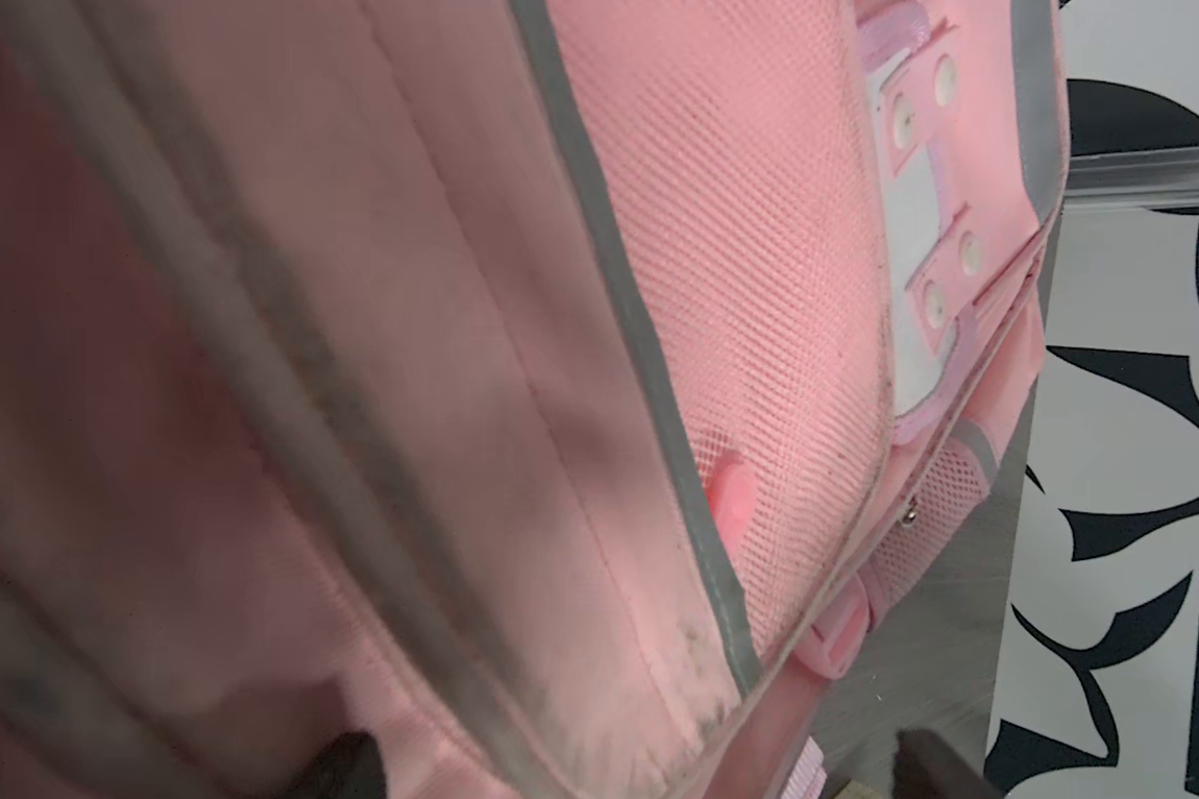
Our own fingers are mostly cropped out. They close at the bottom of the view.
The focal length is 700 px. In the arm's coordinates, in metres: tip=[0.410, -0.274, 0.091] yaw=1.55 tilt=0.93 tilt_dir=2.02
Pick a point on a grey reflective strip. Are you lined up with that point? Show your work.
Grey reflective strip: pixel (655, 388)
Spot straight below the gripper: (543, 740)
Error right in the picture ≈ 0.022 m
Error up in the picture ≈ 0.047 m
Picture right, in the arm's axes = (cos(yaw), sin(yaw)) = (cos(1.55), sin(1.55)) = (0.021, 1.000)
Picture up, in the arm's axes = (-sin(yaw), cos(yaw)) = (-1.000, 0.021)
Move = error right × picture right + error up × picture up = 0.022 × (0.021, 1.000) + 0.047 × (-1.000, 0.021) = (-0.047, 0.023) m
Target = tip + move = (0.410, -0.274) + (-0.047, 0.023) = (0.363, -0.251) m
Length of the move = √((-0.047)² + 0.023²) = 0.052 m
Lined up (within 0.02 m)? 0.052 ≥ 0.02, so no
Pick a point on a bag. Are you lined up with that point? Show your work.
Bag: pixel (558, 175)
Spot straight below the gripper: (543, 740)
Error right in the picture ≈ -0.001 m
Error up in the picture ≈ 0.076 m
Picture right, in the arm's axes = (cos(yaw), sin(yaw)) = (cos(1.55), sin(1.55)) = (0.021, 1.000)
Picture up, in the arm's axes = (-sin(yaw), cos(yaw)) = (-1.000, 0.021)
Move = error right × picture right + error up × picture up = -0.001 × (0.021, 1.000) + 0.076 × (-1.000, 0.021) = (-0.076, 0.001) m
Target = tip + move = (0.410, -0.274) + (-0.076, 0.001) = (0.334, -0.273) m
Length of the move = √((-0.076)² + 0.001²) = 0.076 m
Lined up (within 0.02 m)? 0.076 ≥ 0.02, so no
